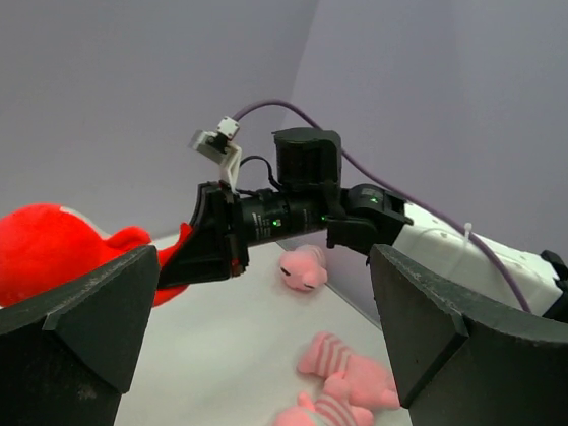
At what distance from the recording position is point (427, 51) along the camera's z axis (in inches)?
31.62

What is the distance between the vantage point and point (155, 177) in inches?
35.38

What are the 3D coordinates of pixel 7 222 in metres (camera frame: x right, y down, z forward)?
(-0.246, 0.008, 0.347)

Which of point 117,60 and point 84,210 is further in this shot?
point 84,210

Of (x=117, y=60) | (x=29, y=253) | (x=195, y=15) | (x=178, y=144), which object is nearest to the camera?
(x=29, y=253)

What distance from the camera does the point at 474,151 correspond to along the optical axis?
0.79m

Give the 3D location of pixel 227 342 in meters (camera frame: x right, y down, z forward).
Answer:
(-0.115, 0.260, 0.802)

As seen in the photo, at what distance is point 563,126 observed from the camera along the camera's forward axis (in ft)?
2.22

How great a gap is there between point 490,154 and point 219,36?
0.59 metres

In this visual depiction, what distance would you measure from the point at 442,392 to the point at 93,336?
0.08 meters

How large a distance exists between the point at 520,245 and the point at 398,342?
0.77 meters

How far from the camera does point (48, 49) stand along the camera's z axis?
0.60m

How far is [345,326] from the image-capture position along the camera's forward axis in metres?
0.94

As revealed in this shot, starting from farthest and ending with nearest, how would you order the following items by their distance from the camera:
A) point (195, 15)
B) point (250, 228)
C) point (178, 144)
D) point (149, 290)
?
point (178, 144) → point (195, 15) → point (250, 228) → point (149, 290)

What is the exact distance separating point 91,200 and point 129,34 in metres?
0.34

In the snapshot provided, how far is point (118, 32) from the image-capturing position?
2.176 ft

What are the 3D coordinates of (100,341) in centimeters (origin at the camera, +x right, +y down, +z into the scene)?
(-4.7, 3.3, 10.2)

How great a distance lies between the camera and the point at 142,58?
2.360 ft

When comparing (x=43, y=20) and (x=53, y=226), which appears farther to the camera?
(x=43, y=20)

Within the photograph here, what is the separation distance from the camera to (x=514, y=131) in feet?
2.40

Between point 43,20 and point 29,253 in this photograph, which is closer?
point 29,253

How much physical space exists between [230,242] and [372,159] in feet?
2.00

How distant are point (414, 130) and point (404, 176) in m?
0.10
